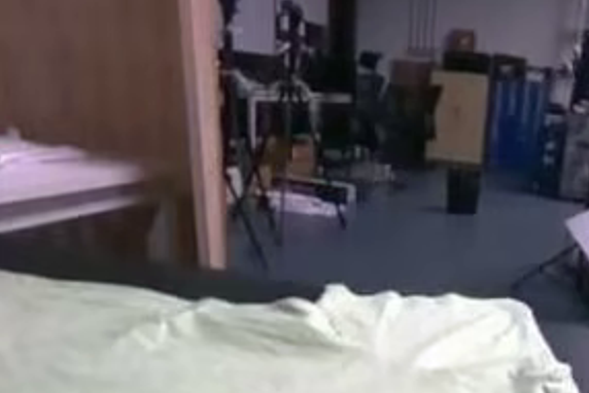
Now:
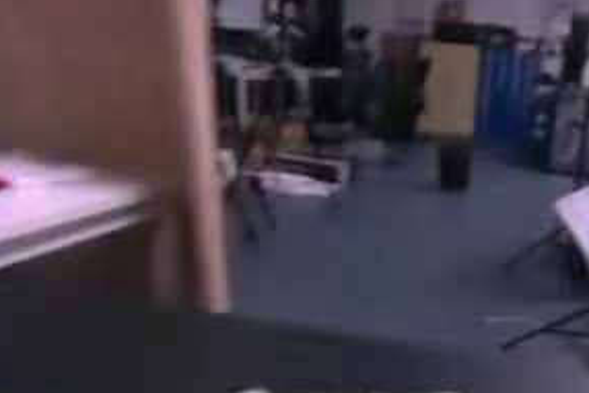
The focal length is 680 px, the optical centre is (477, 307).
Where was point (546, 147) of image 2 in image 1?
[556, 173]
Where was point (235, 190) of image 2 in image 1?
[242, 208]
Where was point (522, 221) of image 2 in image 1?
[529, 244]
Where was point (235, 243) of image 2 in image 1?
[240, 259]
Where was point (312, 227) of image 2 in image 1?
[319, 243]
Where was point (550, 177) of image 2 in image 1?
[560, 204]
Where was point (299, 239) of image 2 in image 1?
[305, 257]
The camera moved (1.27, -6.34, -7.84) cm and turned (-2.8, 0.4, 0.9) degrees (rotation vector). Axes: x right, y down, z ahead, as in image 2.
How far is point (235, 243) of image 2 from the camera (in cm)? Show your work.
Match in image 1: (240, 259)
Lens distortion: small
With the camera's turn undone = (240, 259) rotated by (2.8, -0.4, -0.9) degrees = (233, 229)
Disparity in y = 229 - 243 = -14 px
Pixels from centre = 229 - 307 = -78 px
Depth = (focal length × move down - pixels from centre × move ahead) / disparity = (680 × (-6.34) - (-78) × (-7.84)) / (-14) = (-4311.2 - 611.52) / (-14) = -4922.72 / (-14) = 351.6 cm
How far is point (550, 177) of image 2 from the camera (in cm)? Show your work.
Match in image 1: (560, 204)
Lens distortion: small
With the camera's turn undone = (560, 204) rotated by (2.8, -0.4, -0.9) degrees = (554, 169)
Disparity in y = 169 - 177 = -8 px, too small to triangulate
Estimated depth ≈ 604.5 cm
